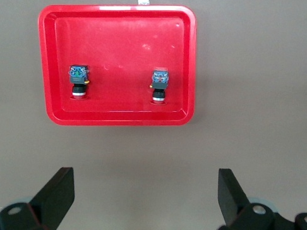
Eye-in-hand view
Give me the width of the red tray at (119, 47), please. I need it in inches. A rough figure will do.
Answer: 13 inches
What distance is the red tray at (119, 47) from the camera at, in inches? A rough figure will do.
Answer: 21 inches
